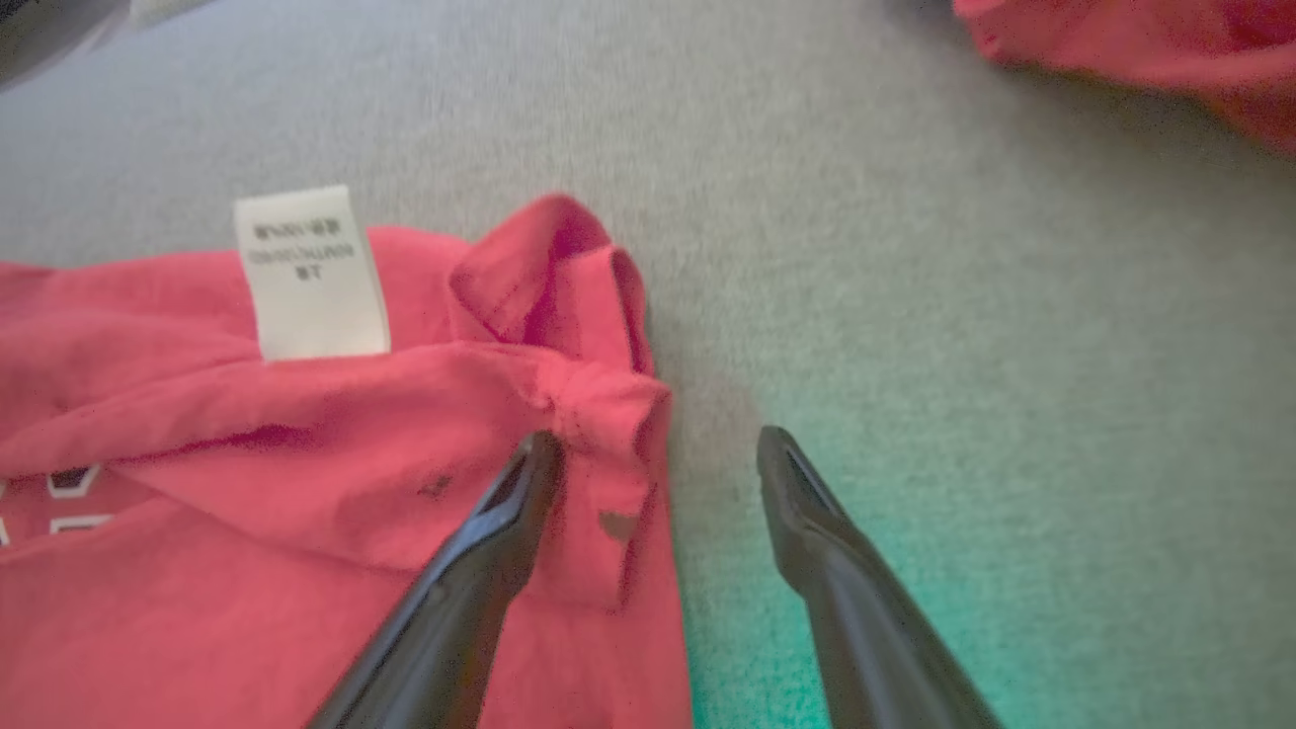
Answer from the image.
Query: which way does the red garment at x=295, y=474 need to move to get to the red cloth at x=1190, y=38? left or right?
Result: right
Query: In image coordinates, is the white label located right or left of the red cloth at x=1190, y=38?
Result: left
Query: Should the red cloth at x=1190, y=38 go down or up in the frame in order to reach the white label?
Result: down
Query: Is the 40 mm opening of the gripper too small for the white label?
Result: no
